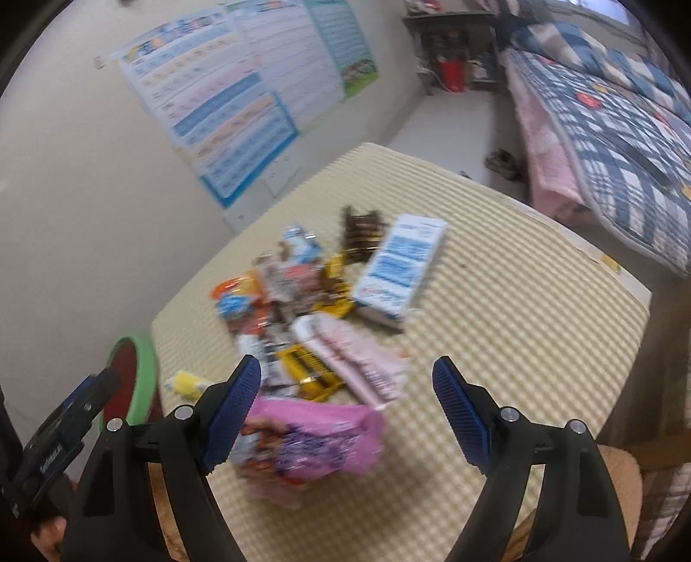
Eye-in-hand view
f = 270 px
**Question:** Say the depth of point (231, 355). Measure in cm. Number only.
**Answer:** 29.1

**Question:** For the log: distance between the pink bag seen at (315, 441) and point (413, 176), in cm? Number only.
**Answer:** 35.4

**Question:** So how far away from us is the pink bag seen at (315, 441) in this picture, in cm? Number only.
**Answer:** 17.0

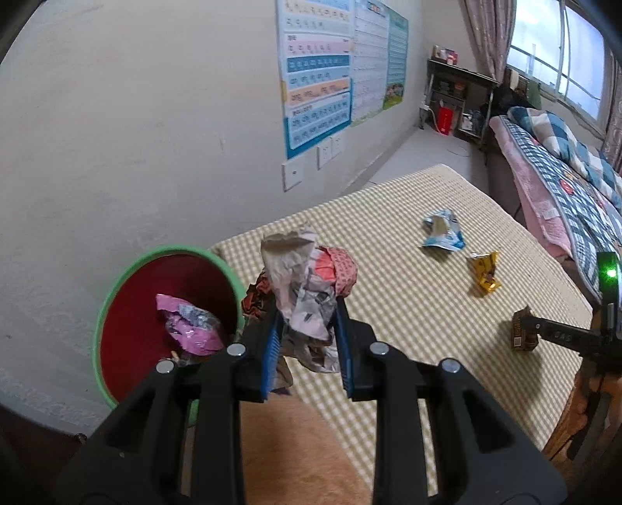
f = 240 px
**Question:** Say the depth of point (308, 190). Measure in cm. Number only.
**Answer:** 79.4

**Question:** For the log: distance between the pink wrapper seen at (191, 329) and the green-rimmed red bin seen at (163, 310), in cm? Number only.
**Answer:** 5.2

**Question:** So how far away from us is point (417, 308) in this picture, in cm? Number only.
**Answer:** 26.3

